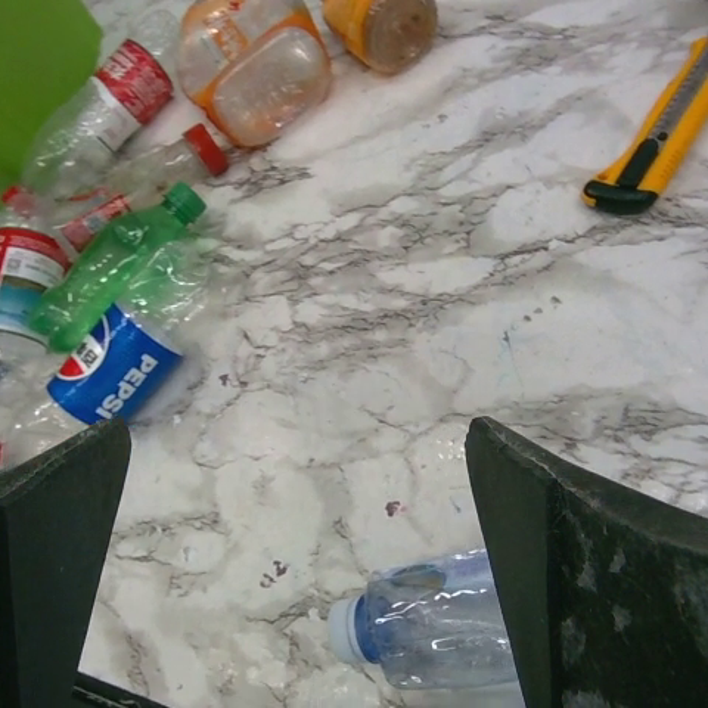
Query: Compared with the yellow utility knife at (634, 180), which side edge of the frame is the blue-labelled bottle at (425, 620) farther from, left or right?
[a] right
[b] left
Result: a
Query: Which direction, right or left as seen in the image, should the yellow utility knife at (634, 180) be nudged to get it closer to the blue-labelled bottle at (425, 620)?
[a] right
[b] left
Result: b
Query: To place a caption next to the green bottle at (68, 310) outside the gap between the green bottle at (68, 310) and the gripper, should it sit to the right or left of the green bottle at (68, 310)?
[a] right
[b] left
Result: b
